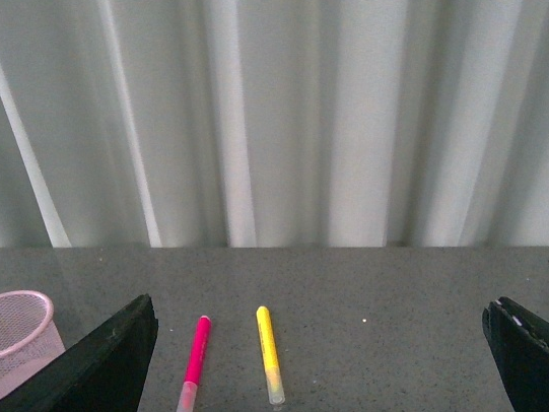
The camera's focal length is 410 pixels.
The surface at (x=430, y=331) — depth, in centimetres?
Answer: around 47.3 centimetres
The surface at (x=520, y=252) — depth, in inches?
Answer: around 24.4 inches
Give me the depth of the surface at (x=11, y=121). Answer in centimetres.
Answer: around 53.9 centimetres
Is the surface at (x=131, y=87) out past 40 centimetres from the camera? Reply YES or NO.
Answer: YES
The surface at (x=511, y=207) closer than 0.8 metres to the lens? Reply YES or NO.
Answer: YES
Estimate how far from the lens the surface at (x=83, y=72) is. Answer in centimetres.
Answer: around 57.9 centimetres
